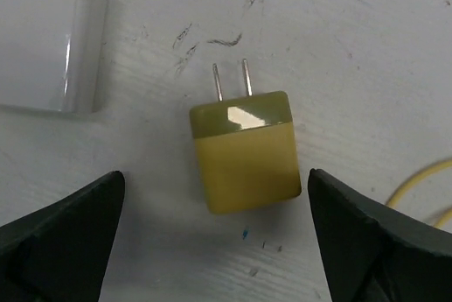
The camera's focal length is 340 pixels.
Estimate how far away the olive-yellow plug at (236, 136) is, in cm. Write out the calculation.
True size: about 4.0 cm
Edge pixels: (194, 143), (292, 127)
Size in the image = sqrt((292 - 194)^2 + (143 - 127)^2) = 99 px
Depth = focal length * true size / size in the image = 340 * 4.0 / 99 = 13.7 cm
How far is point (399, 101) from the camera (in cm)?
17.1
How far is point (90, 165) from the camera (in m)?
0.152
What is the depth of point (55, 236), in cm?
9.1
